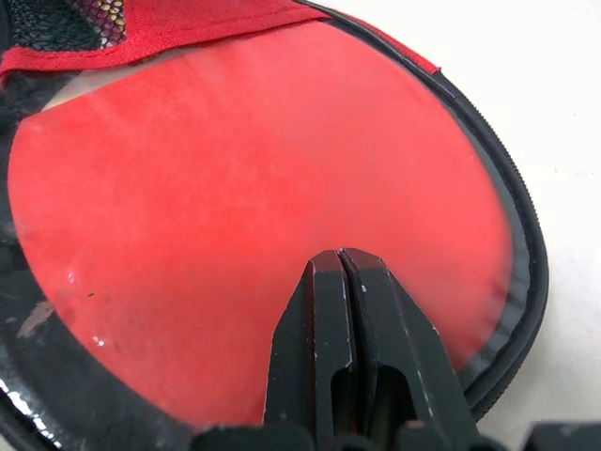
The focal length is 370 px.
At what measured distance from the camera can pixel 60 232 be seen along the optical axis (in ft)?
0.335

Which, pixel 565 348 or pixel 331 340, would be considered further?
pixel 565 348

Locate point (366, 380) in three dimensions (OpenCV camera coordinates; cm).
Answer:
(1.1, 2.5, 6.1)

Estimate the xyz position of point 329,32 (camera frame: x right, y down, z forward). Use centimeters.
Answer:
(1.1, -7.1, 13.7)

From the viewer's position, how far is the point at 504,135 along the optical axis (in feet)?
0.445

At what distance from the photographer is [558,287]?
0.362ft

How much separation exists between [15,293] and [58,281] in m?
0.010

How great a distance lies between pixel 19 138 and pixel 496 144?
0.160 meters

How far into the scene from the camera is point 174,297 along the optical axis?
0.098 meters

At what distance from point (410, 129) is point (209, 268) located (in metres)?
0.088

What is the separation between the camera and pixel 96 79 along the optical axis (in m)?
0.127

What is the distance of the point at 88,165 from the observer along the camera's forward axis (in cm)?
11.3

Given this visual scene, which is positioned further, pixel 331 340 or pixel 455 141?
pixel 455 141

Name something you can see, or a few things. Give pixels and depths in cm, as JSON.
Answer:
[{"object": "table tennis paddle", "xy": [254, 208], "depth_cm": 11.2}]

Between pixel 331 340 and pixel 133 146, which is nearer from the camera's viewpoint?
pixel 331 340

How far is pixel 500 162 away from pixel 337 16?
8.1 cm

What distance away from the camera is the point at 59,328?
9.0cm

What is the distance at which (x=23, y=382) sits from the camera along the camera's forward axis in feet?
0.266
